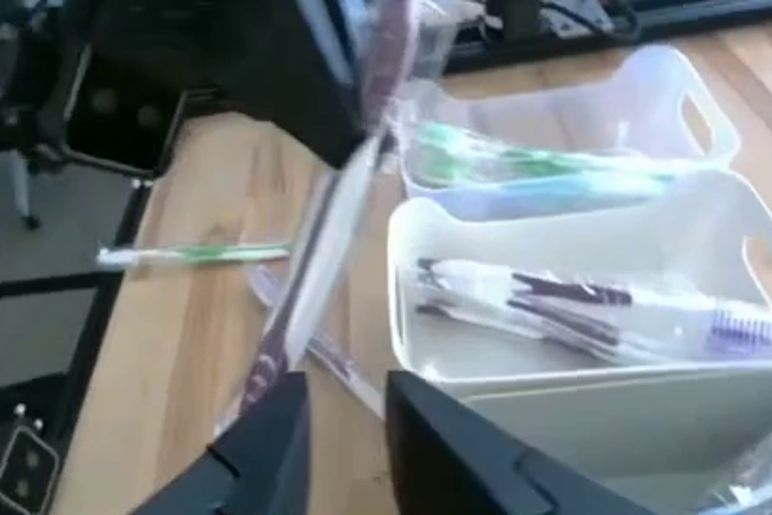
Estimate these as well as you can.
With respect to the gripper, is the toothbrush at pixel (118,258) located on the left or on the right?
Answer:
In the photo, the toothbrush at pixel (118,258) is found to the left of the gripper.
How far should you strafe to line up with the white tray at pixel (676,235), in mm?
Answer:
For the fingers to line up with the white tray at pixel (676,235), the hand should shift 215 mm right.
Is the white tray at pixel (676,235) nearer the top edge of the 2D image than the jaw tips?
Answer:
Yes.
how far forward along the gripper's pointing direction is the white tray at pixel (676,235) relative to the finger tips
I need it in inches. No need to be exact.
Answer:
Looking down the gripper's axis, the fingertips are behind the white tray at pixel (676,235) by 10 in.
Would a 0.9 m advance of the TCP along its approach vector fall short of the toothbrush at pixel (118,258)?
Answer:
no
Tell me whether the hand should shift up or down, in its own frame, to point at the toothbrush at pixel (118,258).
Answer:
In the gripper's own frame, pointing straight at the toothbrush at pixel (118,258) requires the gripper to move down.
